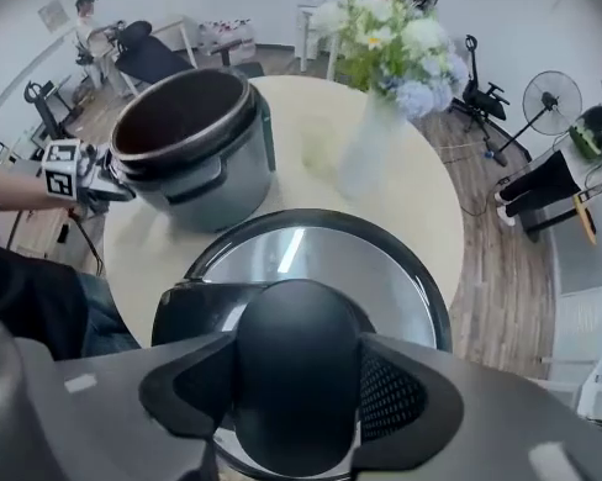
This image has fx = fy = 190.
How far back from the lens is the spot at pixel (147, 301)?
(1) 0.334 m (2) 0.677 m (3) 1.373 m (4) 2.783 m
1
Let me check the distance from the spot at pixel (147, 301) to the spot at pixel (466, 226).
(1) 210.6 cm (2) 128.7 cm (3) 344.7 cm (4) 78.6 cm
1
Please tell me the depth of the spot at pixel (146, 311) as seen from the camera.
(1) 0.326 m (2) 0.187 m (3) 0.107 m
1
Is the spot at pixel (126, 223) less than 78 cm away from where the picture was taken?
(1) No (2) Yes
2
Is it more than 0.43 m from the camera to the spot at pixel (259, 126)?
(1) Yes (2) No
2
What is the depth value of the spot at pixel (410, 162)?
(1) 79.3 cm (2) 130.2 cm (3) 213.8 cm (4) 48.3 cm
4
